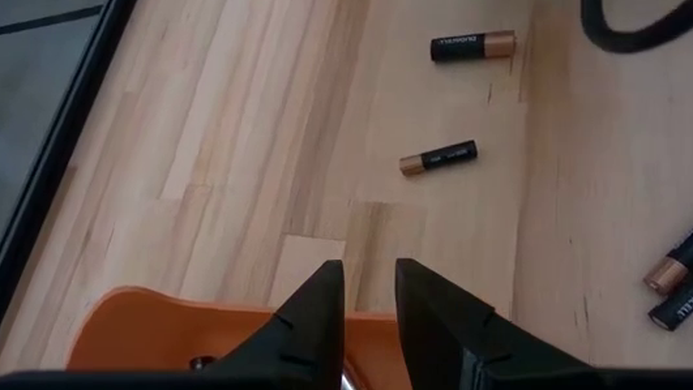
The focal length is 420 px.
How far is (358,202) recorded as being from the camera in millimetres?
258

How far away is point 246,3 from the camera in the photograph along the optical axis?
14.64 inches

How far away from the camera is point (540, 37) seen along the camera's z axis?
0.257 metres

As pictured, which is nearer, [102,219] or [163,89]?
[102,219]

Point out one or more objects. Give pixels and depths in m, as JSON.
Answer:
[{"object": "orange tray", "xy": [166, 346], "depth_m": 0.226}]

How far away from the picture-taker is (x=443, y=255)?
22.8cm

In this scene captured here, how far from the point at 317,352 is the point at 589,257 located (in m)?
0.186

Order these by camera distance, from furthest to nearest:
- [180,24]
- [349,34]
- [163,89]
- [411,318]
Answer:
1. [180,24]
2. [163,89]
3. [349,34]
4. [411,318]

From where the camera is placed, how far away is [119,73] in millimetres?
403

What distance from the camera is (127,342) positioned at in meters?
0.209

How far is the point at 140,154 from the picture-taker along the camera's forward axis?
348mm

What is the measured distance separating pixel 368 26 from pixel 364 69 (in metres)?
0.038

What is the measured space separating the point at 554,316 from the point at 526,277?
0.021 meters

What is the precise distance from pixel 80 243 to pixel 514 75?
13.62 inches

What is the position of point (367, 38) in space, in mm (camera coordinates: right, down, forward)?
(14, -112, 305)

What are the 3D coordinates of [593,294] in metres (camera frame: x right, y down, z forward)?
(0.113, 0.046, 0.197)

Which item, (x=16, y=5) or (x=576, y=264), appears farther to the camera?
(x=16, y=5)

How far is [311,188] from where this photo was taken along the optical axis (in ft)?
0.900
